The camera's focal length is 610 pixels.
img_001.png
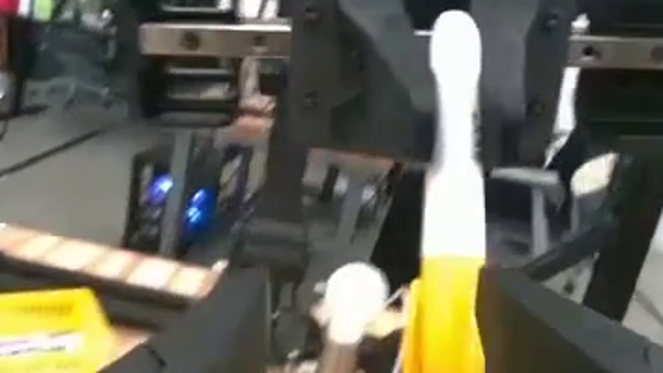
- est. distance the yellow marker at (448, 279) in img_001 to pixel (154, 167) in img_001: 260.3 centimetres
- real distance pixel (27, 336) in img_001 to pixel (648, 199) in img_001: 61.6 centimetres
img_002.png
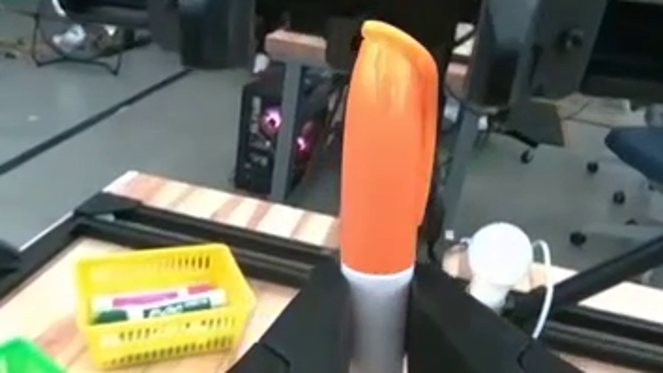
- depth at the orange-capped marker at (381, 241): 9.5 centimetres
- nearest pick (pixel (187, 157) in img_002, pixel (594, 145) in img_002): Pixel (187, 157) in img_002
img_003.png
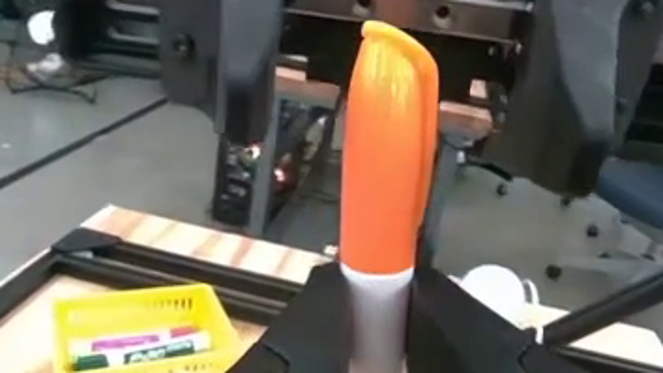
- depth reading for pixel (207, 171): 337.5 centimetres
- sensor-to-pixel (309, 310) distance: 8.6 centimetres
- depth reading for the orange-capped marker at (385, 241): 9.4 centimetres
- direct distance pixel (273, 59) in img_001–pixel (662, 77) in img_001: 12.5 centimetres
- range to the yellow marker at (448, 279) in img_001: 11.3 centimetres
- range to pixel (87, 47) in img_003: 17.1 centimetres
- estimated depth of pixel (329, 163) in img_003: 303.9 centimetres
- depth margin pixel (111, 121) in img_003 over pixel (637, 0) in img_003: 377.9 centimetres
